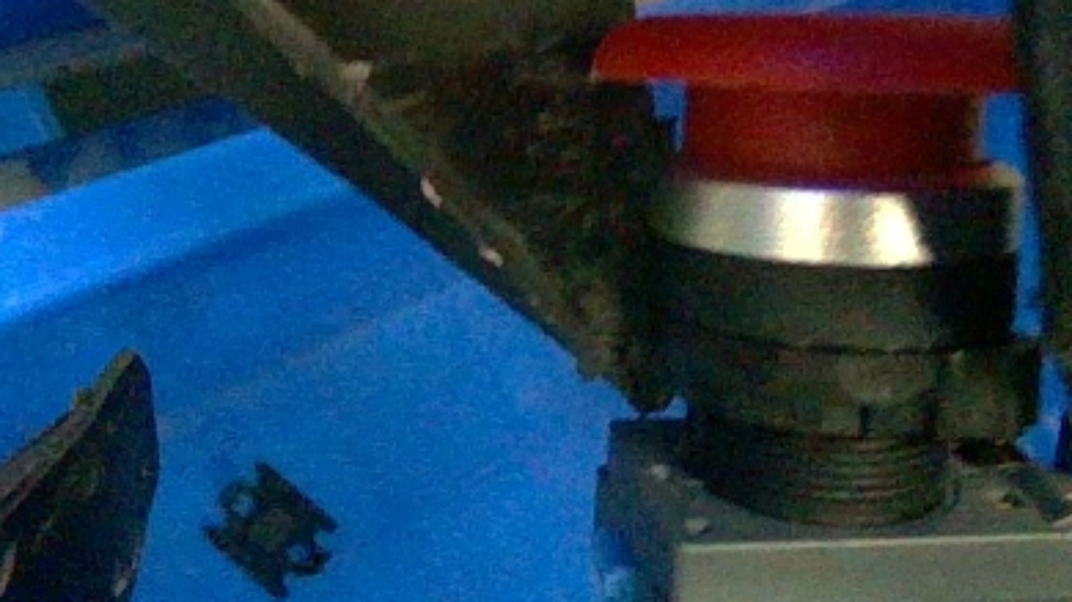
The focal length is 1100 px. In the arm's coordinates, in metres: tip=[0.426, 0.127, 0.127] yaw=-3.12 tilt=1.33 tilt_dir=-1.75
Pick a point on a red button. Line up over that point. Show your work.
Red button: at (814, 97)
Where the gripper would land: (598, 426)
Offset right in the image ~ -0.017 m (measured parallel to the ground, though from here the point appears right of the landing spot)
Offset up in the image ~ 0.001 m
Image right, in the arm's axes = (cos(yaw), sin(yaw)) = (cos(-3.12), sin(-3.12)) = (-1.000, -0.022)
Image up, in the arm's axes = (-sin(yaw), cos(yaw)) = (0.022, -1.000)
Move = offset right * image right + offset up * image up = -0.017 * (-1.000, -0.022) + 0.001 * (0.022, -1.000) = (0.017, -0.001) m
New position = tip + move = (0.426, 0.127) + (0.017, -0.001) = (0.443, 0.126) m
Length of the move = sqrt(0.017**2 + (-0.001)**2) = 0.017 m
Lined up before moving (within 0.02 m)? 0.017 < 0.02, so yes
